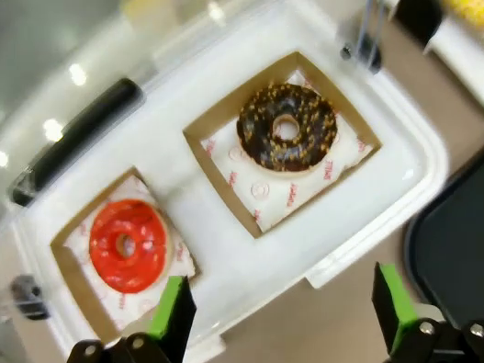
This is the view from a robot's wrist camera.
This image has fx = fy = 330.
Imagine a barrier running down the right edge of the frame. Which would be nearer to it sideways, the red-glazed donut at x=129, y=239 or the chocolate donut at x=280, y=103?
the chocolate donut

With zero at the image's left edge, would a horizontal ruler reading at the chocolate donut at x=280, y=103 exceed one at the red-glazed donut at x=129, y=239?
yes

